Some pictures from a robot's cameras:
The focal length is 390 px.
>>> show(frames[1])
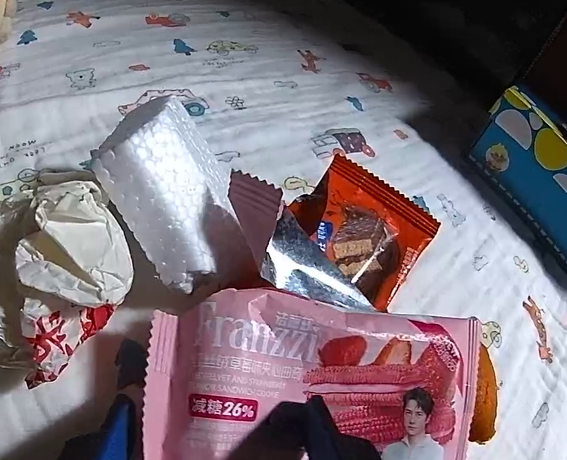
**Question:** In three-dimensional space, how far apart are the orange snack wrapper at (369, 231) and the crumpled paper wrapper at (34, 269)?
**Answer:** 133 millimetres

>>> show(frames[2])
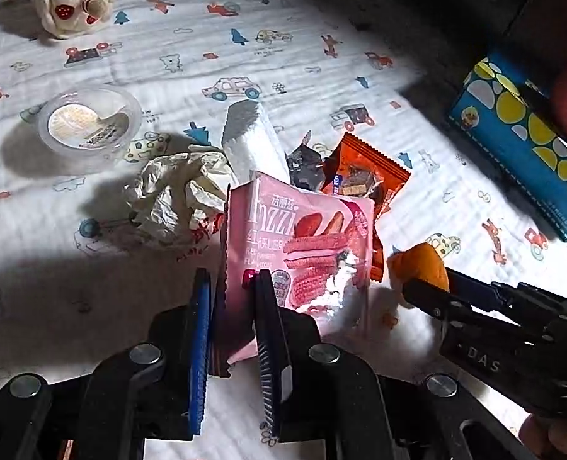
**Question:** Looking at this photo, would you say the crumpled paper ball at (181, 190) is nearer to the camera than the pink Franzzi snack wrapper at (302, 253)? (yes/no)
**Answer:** no

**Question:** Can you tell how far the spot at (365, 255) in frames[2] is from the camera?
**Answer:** 180 millimetres

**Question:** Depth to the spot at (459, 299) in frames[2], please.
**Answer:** 221 millimetres

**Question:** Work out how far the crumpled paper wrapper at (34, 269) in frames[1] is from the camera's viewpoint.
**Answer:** 79 millimetres

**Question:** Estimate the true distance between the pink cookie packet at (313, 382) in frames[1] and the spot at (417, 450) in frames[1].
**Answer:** 50 millimetres

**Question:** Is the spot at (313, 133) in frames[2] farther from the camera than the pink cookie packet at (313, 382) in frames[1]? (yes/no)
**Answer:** yes

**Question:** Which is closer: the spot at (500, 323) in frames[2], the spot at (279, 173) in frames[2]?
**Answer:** the spot at (500, 323) in frames[2]

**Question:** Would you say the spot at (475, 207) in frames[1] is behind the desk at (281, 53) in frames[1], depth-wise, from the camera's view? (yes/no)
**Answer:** no

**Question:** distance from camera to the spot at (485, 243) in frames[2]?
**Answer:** 329 millimetres

